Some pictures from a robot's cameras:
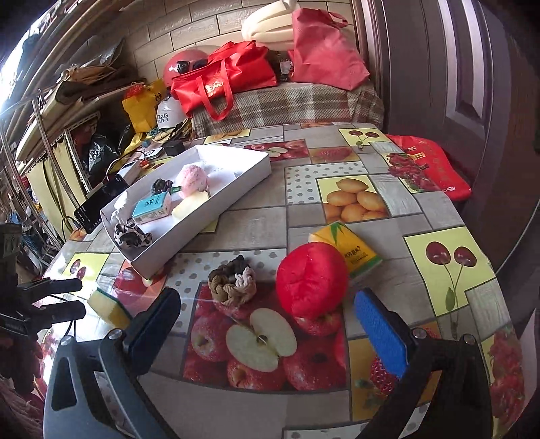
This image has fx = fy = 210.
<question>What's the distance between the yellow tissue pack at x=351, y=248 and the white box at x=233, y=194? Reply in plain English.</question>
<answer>~20.3 centimeters</answer>
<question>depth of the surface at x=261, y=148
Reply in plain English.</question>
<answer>50.2 centimeters or so.</answer>
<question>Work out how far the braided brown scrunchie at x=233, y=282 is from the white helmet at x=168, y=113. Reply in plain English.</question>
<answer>They're about 90.7 centimeters apart.</answer>
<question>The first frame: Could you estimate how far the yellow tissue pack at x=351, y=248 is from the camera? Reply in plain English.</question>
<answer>20.8 centimeters, roughly.</answer>
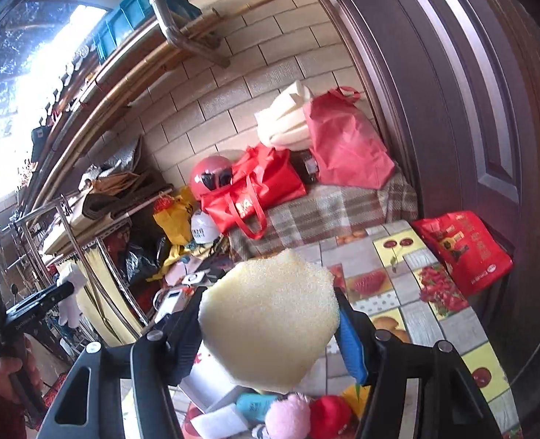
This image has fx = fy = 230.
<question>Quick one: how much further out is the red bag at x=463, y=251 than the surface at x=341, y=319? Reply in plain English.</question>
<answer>Roughly 40.0 centimeters.</answer>
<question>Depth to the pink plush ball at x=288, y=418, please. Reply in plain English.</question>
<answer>Estimated at 19.8 centimeters.</answer>
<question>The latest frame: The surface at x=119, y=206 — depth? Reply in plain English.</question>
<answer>The surface at x=119, y=206 sits about 88.4 centimeters away.</answer>
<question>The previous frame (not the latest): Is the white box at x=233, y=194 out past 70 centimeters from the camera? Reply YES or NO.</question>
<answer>NO</answer>
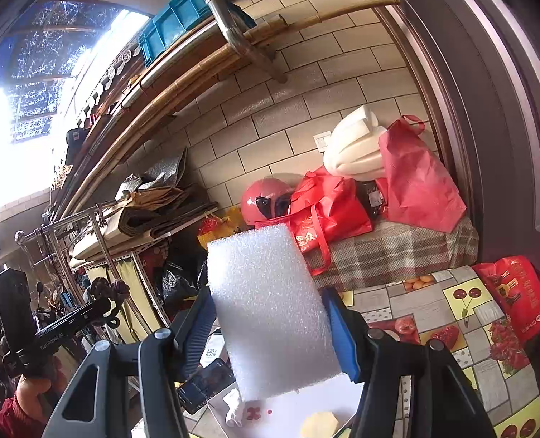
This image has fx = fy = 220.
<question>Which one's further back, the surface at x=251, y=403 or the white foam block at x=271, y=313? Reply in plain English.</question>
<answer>It's the surface at x=251, y=403.</answer>
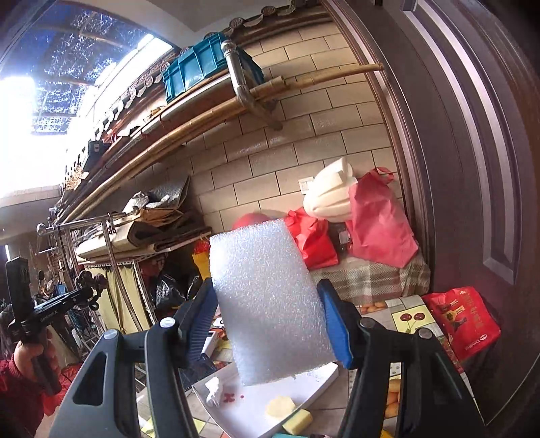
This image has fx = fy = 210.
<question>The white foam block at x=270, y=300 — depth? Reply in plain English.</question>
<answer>The white foam block at x=270, y=300 sits about 10.4 centimeters away.</answer>
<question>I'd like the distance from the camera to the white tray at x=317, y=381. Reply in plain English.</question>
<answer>About 40.5 centimeters from the camera.</answer>
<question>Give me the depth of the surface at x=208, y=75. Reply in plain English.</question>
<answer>The camera is 64.3 centimeters from the surface at x=208, y=75.</answer>
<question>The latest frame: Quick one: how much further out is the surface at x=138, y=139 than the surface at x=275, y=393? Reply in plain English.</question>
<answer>44.3 centimeters.</answer>
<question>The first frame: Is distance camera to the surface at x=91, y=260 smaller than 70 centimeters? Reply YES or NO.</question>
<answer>YES</answer>
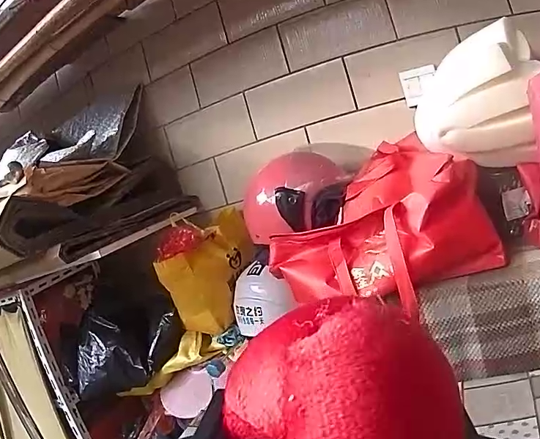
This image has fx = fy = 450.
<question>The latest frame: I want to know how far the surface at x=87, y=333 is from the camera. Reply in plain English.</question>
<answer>The depth is 111.1 centimeters.</answer>
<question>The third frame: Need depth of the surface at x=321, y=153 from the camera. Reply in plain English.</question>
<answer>Roughly 96.3 centimeters from the viewpoint.</answer>
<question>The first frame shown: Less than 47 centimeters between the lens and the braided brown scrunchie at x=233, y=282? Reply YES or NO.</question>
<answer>YES</answer>
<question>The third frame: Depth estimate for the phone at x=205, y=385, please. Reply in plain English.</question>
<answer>39.1 centimeters.</answer>
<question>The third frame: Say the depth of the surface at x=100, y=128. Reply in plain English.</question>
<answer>Close to 76.0 centimeters.</answer>
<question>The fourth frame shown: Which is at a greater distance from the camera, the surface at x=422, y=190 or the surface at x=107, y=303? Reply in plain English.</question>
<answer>My answer is the surface at x=107, y=303.</answer>
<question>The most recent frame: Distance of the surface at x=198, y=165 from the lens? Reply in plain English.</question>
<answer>It's roughly 124.6 centimeters from the lens.</answer>
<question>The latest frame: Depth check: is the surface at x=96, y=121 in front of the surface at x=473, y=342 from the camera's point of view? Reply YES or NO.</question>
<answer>NO</answer>
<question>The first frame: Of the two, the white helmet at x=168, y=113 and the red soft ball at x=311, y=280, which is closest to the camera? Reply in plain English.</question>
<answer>That would be the red soft ball.</answer>
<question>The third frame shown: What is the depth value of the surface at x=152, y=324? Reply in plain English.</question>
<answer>Roughly 105.8 centimeters.</answer>
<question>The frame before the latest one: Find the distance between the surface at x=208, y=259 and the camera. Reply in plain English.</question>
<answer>The surface at x=208, y=259 sits about 105.5 centimeters away.</answer>
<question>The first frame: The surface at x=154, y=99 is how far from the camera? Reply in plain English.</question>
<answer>The camera is 76.1 centimeters from the surface at x=154, y=99.</answer>
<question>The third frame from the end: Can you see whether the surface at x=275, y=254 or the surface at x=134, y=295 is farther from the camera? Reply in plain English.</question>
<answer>Looks like the surface at x=134, y=295.</answer>
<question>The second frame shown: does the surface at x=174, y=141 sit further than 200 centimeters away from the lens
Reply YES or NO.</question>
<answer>NO</answer>
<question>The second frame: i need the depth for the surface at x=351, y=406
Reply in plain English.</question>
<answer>The camera is 21.6 centimeters from the surface at x=351, y=406.</answer>
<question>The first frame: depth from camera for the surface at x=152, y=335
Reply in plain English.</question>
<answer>About 7.1 centimeters.</answer>
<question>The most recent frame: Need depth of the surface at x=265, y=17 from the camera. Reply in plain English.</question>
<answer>107.0 centimeters.</answer>
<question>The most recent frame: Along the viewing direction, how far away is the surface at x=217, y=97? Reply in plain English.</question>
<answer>About 117.3 centimeters from the camera.</answer>
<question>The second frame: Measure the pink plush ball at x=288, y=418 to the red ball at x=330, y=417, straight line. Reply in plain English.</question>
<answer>Somewhere around 5.4 centimeters.</answer>
